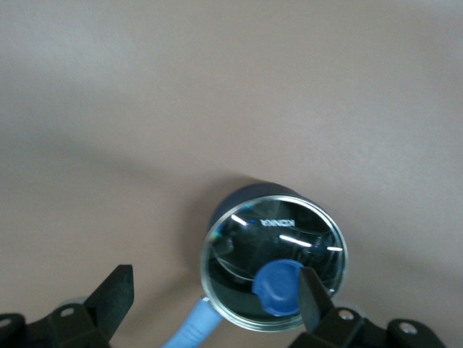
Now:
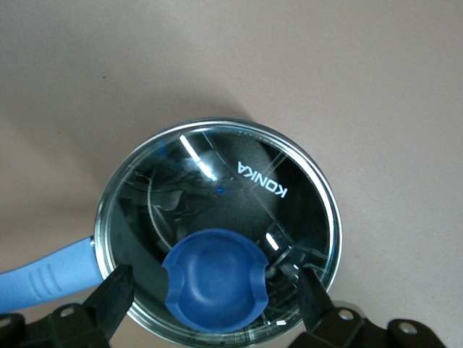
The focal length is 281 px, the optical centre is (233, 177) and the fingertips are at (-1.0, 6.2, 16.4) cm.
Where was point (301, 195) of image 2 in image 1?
[302, 217]
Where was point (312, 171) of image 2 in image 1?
[300, 201]
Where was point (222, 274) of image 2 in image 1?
[283, 281]
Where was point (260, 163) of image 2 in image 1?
[272, 213]
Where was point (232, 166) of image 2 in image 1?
[258, 223]
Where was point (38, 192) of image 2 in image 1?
[150, 286]
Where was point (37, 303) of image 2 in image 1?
[196, 346]
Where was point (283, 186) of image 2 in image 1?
[290, 219]
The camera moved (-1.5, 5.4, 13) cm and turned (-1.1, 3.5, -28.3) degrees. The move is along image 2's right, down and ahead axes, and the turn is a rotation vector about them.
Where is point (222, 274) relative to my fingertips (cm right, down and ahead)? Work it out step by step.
Match in image 1: (283, 281)
Lens distortion: small
Corrected for the turn = (283, 281) rotated by (1.1, -3.5, 28.3) degrees = (213, 282)
Shift in x = 213 − 222 = -9 px, too small to triangulate
Depth by eye ≈ 14.0 cm
Right of the camera = (x − centre x) × depth ÷ focal length = (222 − 233) × 14.0 ÷ 281 = -0.5 cm
Down from the camera = (y − centre y) × depth ÷ focal length = (274 − 177) × 14.0 ÷ 281 = 4.8 cm
Offset = (right, down, depth) − fingertips = (-0.5, 4.8, 14.0) − (-1.0, 6.2, 16.4) = (0.5, -1.4, -2.4) cm
Would the fingertips close on that exact spot? maybe
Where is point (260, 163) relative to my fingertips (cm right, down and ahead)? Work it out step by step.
Match in image 1: (272, 213)
Lens distortion: small
Corrected for the turn = (272, 213) rotated by (1.1, -3.5, 28.3) degrees = (235, 218)
Shift in y = 218 − 163 = 55 px
Pixels from centre = 218 − 177 = 41 px
Depth = (focal length × move down − pixels from centre × move ahead) ÷ shift = (281 × 5.4 − 41 × 13) ÷ 55 = (1517.4 − 533) ÷ 55 = 984.4 ÷ 55 = 17.9 cm
Right of the camera = (x − centre x) × depth ÷ focal length = (260 − 233) × 17.9 ÷ 281 = 1.7 cm
Down from the camera = (y − centre y) × depth ÷ focal length = (163 − 177) × 17.9 ÷ 281 = -0.9 cm
Offset = (right, down, depth) − fingertips = (1.7, -0.9, 17.9) − (-1.0, 6.2, 16.4) = (2.7, -7.1, 1.5) cm
Would the fingertips close on that exact spot? no
